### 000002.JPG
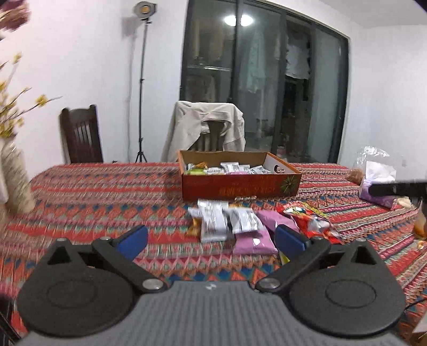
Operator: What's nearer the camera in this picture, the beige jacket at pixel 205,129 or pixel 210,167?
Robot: Pixel 210,167
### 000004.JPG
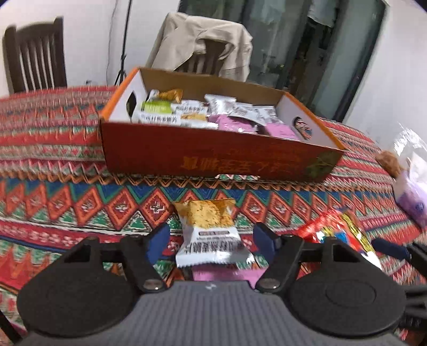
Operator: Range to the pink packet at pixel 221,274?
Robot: 0.144 m
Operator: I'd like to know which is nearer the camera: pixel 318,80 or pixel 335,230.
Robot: Pixel 335,230
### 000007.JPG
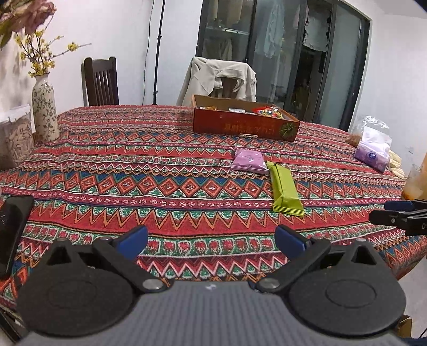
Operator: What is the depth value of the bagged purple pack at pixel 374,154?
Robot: 0.519 m
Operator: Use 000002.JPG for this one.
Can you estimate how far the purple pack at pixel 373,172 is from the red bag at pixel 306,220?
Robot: 0.427 m
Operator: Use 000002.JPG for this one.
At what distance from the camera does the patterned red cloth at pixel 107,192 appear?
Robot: 0.473 m
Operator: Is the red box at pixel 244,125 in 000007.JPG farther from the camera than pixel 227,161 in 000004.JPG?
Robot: Yes
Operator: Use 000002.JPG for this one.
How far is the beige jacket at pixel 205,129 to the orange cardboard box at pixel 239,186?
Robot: 0.946 m
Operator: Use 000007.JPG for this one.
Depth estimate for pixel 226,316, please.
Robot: 0.045 m
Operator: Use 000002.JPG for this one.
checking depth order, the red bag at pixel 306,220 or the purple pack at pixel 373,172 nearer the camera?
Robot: The red bag
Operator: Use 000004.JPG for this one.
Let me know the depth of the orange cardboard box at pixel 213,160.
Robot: 0.219 m
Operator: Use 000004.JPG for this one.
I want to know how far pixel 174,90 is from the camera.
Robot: 0.342 m
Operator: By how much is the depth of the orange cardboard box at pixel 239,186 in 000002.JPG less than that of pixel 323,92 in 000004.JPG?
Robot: 1.501 m
